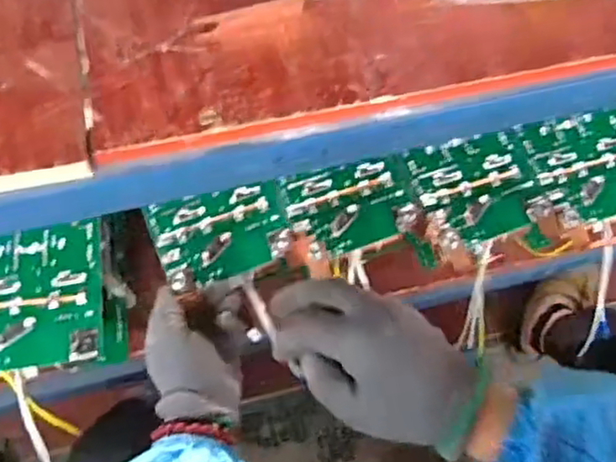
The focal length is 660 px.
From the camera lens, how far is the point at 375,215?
0.650 metres

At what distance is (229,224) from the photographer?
0.651 meters

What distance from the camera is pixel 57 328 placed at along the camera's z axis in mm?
611

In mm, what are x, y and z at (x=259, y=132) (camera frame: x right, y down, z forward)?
(-28, -59, 391)

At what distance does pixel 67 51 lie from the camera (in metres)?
0.408

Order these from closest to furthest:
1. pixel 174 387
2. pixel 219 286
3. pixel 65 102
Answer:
pixel 65 102 < pixel 174 387 < pixel 219 286

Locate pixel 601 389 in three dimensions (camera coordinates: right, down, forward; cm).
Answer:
(17.6, 9.4, 38.4)

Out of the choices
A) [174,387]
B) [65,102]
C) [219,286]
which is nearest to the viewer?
[65,102]

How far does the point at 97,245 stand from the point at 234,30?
12.35 inches

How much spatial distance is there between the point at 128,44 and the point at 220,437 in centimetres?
31.6

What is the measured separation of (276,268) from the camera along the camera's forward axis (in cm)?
63.2

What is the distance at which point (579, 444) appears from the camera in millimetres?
372

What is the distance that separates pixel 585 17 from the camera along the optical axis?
1.361ft

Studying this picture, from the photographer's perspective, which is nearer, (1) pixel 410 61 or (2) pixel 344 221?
(1) pixel 410 61

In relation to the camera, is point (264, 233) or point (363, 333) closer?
point (363, 333)

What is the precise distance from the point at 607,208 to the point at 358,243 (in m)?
0.257

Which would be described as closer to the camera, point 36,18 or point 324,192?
point 36,18

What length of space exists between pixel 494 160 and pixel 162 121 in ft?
1.328

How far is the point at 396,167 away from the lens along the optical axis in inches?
26.54

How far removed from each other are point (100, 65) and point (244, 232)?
0.895 feet

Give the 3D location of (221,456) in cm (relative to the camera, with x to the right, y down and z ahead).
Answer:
(-6.4, 17.0, 50.9)

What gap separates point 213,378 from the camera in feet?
1.850

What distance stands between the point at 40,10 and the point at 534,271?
2.001ft
